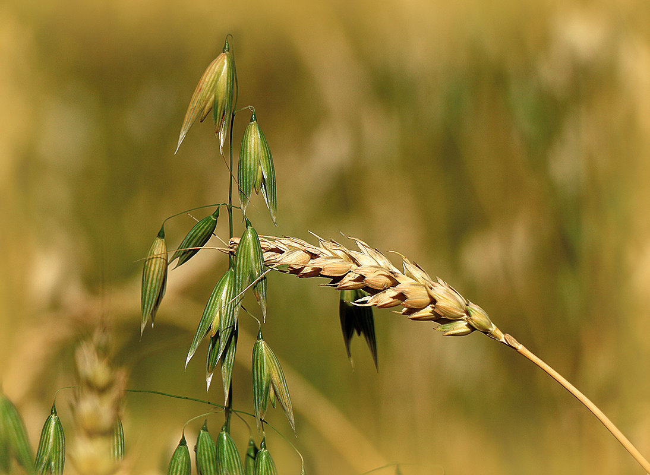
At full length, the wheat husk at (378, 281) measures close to 0.068m.
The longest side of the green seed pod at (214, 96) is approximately 0.031m.
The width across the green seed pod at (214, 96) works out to 0.010m.
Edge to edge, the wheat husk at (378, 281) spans 0.012m.
